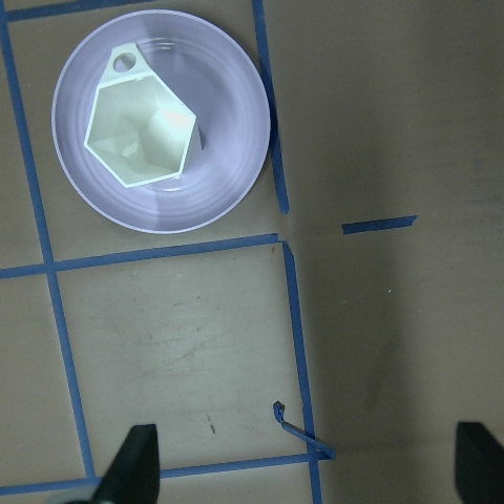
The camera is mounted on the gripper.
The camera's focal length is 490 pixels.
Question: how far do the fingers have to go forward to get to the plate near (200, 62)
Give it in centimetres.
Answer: 31.5 centimetres in the pointing direction.

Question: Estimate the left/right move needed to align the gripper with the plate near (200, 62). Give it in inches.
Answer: It comes to 3.1 inches to the left.

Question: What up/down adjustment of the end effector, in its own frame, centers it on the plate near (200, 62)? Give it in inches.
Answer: Shift 8.0 inches up.

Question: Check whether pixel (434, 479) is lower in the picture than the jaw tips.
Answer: Yes.

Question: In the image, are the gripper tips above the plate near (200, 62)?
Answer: No.

